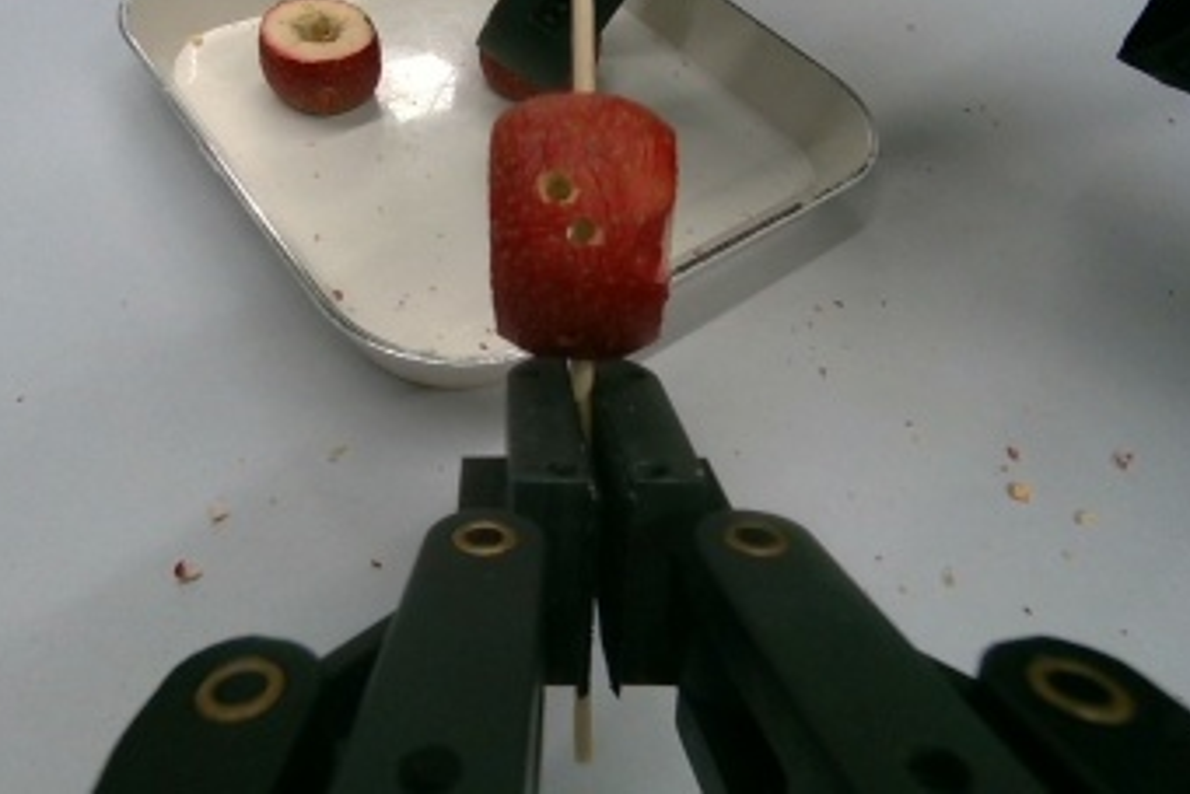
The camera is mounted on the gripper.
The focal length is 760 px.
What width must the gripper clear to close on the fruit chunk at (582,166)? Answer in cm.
1.8 cm
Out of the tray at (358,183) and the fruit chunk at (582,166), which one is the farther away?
The tray
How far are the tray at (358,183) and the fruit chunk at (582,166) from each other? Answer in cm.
11.3 cm
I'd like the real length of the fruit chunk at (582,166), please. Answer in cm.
2.8 cm
